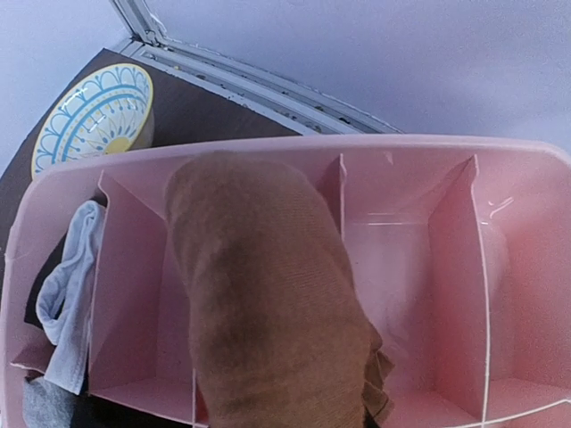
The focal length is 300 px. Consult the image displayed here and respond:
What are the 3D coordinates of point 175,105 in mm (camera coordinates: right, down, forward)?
(-102, -95, 246)

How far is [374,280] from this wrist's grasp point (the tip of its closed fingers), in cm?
9.6

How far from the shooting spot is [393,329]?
162mm

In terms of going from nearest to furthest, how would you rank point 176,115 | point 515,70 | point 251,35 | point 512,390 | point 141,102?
point 512,390 < point 515,70 < point 141,102 < point 176,115 < point 251,35

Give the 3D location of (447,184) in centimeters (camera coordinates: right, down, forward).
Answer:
(8.1, -1.4, 14.1)

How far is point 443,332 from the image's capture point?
144 mm

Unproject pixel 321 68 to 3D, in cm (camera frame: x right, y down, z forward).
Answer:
(2.9, -13.2, 25.7)

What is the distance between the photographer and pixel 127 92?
0.217 meters

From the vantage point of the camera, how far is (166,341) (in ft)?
0.564

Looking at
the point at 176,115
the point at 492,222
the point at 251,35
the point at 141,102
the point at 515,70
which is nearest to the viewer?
the point at 515,70

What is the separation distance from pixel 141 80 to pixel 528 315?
0.314 m

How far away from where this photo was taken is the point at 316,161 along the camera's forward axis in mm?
128

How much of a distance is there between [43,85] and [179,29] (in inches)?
7.60

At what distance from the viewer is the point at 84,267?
4.95 inches

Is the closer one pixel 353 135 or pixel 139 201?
pixel 353 135

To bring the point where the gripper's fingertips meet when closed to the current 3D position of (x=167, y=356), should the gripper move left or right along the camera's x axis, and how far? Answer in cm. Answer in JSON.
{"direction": "left", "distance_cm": 8.0}

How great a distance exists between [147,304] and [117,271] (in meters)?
0.036

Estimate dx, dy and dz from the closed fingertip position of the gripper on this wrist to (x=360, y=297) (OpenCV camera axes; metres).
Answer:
(0.041, -0.004, 0.080)

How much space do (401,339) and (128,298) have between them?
0.520 feet

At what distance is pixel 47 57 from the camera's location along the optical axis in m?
0.257

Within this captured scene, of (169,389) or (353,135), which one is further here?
(169,389)

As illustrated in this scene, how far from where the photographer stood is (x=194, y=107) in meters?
0.242

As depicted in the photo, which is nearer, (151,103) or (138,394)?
(138,394)

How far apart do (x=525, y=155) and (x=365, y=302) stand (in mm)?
120

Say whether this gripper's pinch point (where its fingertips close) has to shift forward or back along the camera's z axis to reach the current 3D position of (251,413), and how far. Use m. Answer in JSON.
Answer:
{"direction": "back", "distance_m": 0.034}

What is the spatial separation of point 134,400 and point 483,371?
0.509 ft

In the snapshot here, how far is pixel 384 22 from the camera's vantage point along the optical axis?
17.3cm
